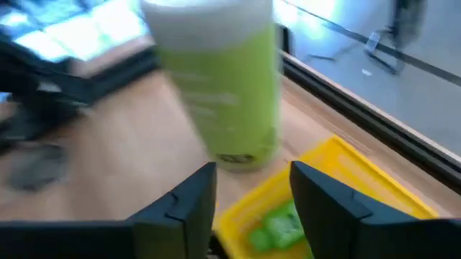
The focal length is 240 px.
Relative to my gripper, is the green bottle @ x=277, y=229 on the left or the right?
=> To bring the tool in line with the green bottle @ x=277, y=229, nudge it right.
how far in front of the tool tip is the green bottle @ x=277, y=229, along the approach
=> Along the tool axis, the green bottle @ x=277, y=229 sits beyond the tool tip by 6.1 cm.
In the camera on the hand, the green bottle @ x=277, y=229 is how much up or down from the gripper center line?
=> The gripper-frame vertical offset from the gripper line to the green bottle @ x=277, y=229 comes out to 9.4 cm down.
